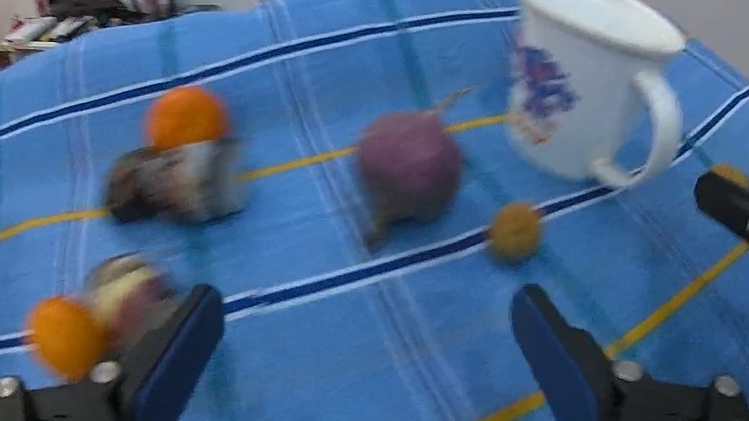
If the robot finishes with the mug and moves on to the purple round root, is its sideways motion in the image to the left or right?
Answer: left
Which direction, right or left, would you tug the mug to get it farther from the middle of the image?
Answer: right
